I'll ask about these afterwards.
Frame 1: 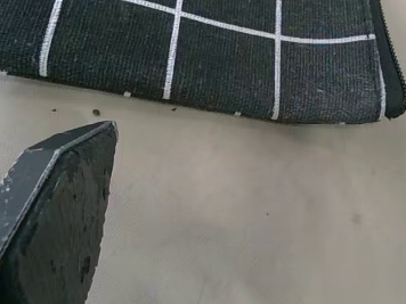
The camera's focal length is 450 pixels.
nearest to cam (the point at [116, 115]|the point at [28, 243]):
The point at [28, 243]
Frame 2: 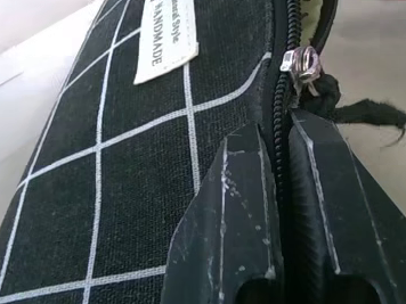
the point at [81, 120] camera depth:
16.0cm
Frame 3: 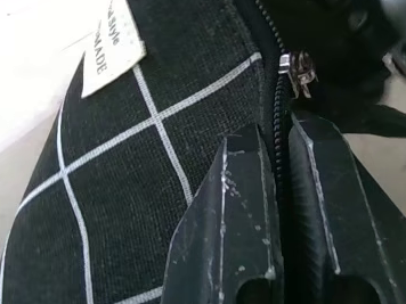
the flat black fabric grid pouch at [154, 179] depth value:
11.2cm
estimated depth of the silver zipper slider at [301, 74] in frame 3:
9.7cm
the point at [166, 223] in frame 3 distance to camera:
10.5cm
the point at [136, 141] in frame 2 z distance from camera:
13.2cm
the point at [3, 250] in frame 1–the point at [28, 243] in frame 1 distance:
0.4cm
